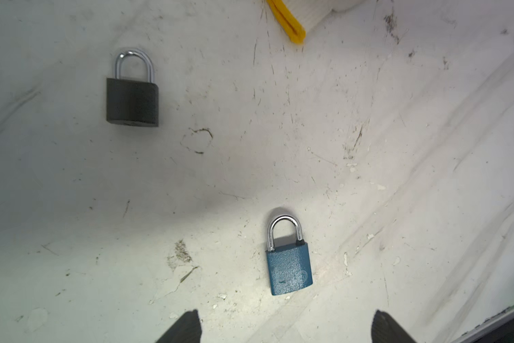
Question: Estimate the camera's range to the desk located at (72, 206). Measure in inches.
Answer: About 6.6 in.

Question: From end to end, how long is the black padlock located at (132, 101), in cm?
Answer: About 5.7 cm.

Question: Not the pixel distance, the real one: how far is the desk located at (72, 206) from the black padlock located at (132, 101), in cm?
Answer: About 8.3 cm.

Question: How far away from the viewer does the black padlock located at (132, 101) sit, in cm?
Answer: About 16.5 cm.

